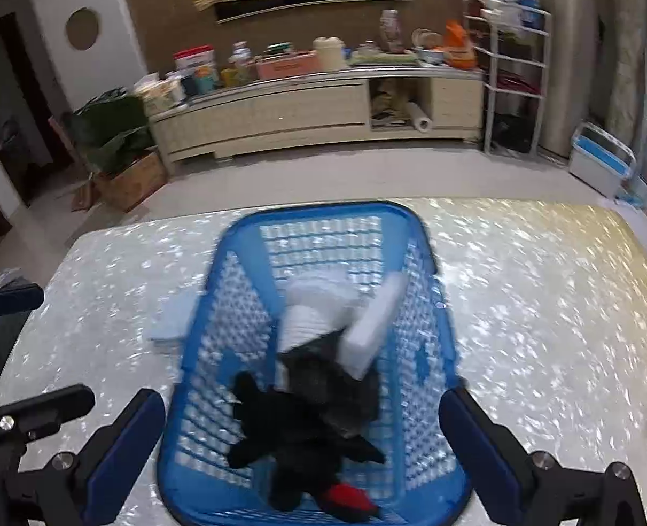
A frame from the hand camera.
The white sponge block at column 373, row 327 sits 24 centimetres from the camera.
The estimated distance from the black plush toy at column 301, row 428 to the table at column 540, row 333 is 31 centimetres.
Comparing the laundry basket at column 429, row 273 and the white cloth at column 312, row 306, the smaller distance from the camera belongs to the laundry basket.
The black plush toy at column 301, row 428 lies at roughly 22 centimetres from the camera.
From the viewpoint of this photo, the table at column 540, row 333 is 33 centimetres away.
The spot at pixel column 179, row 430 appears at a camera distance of 17 centimetres.
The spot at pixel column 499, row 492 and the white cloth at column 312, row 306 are 26 centimetres apart.
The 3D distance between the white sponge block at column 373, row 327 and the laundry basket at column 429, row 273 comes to 6 centimetres.
